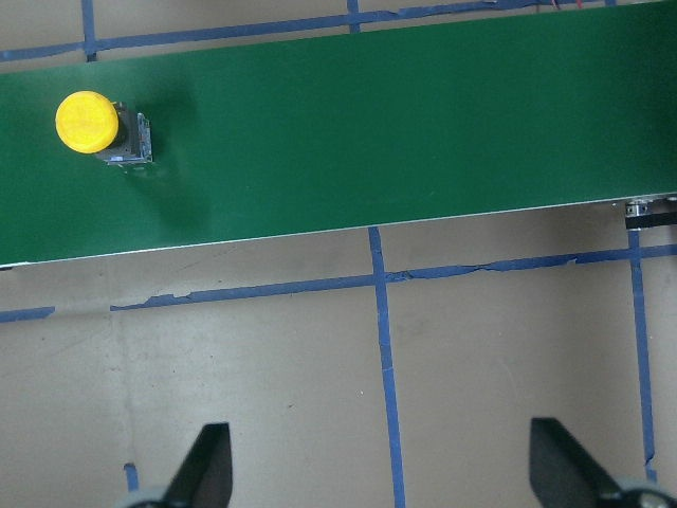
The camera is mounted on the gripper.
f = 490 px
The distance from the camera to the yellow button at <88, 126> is 32.0 centimetres.
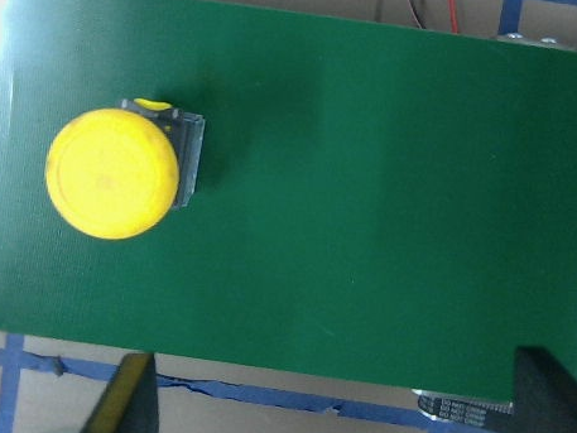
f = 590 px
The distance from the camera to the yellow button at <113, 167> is 18.7 centimetres.
